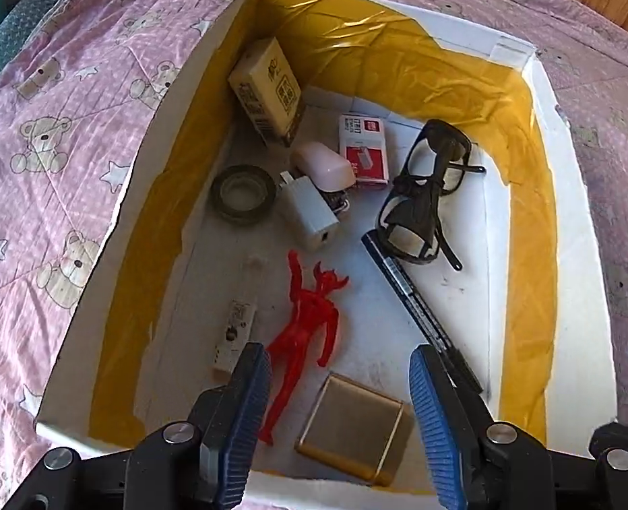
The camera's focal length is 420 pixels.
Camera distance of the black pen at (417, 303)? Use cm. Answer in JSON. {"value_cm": 27.0}
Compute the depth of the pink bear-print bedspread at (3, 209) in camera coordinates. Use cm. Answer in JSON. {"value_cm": 27.4}
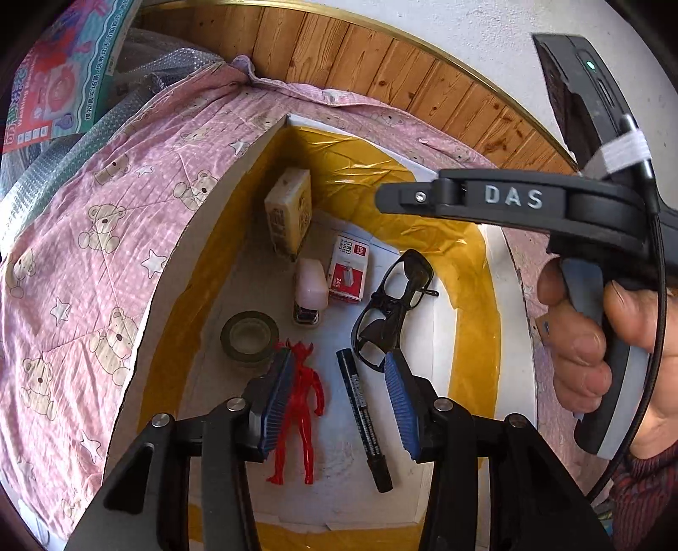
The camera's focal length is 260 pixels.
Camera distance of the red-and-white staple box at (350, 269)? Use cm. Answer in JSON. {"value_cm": 25.9}
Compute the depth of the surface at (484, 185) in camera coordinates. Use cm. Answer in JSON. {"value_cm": 7.4}
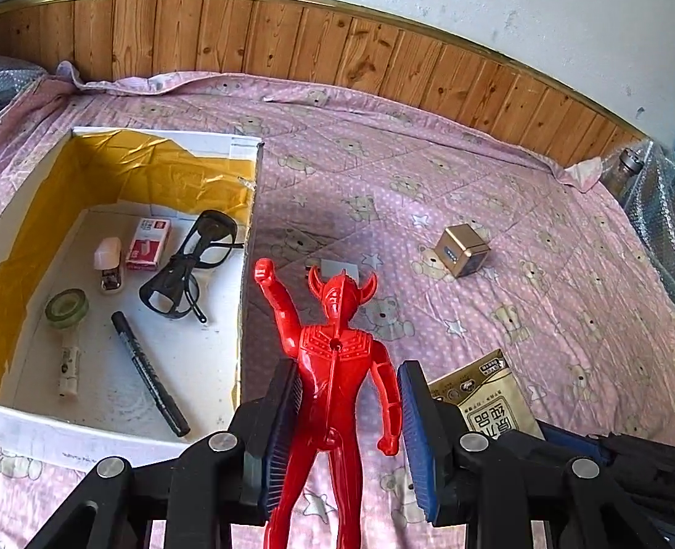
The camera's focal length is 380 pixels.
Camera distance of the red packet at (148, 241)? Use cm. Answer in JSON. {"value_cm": 37.5}
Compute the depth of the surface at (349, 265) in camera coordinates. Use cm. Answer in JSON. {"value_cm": 42.2}
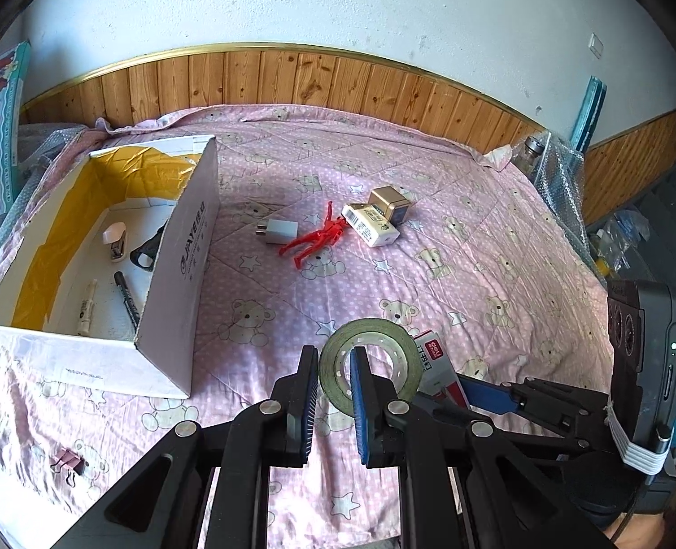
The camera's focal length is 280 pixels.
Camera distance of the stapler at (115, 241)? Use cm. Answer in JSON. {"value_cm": 28.2}
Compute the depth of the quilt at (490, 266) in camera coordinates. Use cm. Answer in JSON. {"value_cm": 43.4}
